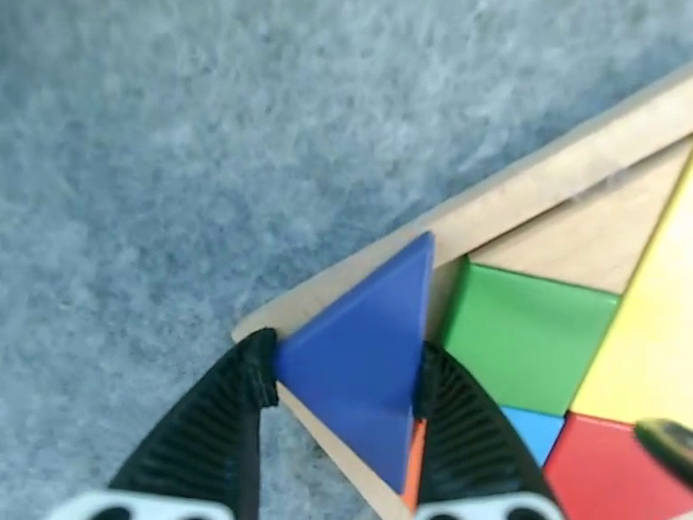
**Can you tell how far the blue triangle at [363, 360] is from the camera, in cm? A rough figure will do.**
11 cm

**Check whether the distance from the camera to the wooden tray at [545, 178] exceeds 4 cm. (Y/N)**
Y

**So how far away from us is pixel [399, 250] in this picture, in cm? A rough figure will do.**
11 cm

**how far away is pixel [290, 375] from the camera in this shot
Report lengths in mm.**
113 mm

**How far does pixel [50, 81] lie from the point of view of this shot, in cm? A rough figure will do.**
11 cm

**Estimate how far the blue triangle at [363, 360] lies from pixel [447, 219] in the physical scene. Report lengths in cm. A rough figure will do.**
4 cm

